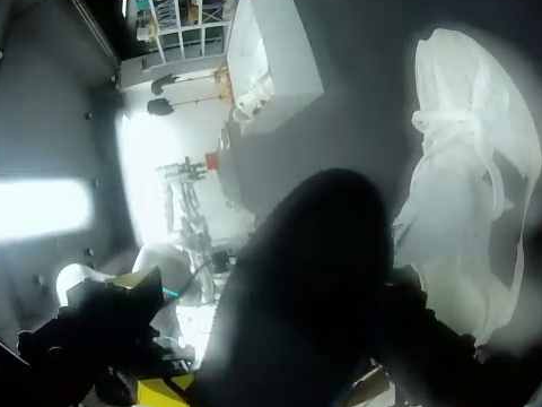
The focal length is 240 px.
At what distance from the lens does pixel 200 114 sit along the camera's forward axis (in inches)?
173.48

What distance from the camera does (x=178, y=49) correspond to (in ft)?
13.219

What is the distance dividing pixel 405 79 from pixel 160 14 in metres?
3.942

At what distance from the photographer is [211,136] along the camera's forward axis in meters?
4.499

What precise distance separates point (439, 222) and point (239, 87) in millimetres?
655

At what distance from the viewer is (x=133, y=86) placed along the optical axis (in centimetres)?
396.0

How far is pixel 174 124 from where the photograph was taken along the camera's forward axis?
4.271 metres

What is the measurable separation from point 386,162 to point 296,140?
0.316m

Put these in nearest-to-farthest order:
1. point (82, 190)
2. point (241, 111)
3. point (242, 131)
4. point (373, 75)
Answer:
point (373, 75) < point (241, 111) < point (242, 131) < point (82, 190)

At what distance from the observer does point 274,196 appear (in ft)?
2.937

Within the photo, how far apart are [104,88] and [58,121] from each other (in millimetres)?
1743

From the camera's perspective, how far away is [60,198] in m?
2.304

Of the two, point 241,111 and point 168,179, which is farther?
point 168,179

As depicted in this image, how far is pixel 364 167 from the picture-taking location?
0.358 m

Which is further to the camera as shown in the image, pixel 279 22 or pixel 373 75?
pixel 279 22

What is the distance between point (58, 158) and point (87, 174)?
865mm

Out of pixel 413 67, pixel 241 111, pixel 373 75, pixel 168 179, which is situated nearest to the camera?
pixel 413 67

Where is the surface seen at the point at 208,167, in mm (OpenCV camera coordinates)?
(-1109, -627, 4097)

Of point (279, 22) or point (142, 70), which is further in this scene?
point (142, 70)

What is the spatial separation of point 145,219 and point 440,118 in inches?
189.52

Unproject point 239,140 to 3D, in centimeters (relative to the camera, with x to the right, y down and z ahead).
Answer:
(-18.0, -36.6, 135.5)

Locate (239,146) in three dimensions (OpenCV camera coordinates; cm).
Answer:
(-18.4, -34.0, 139.0)

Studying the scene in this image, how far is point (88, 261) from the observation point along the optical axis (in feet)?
9.561
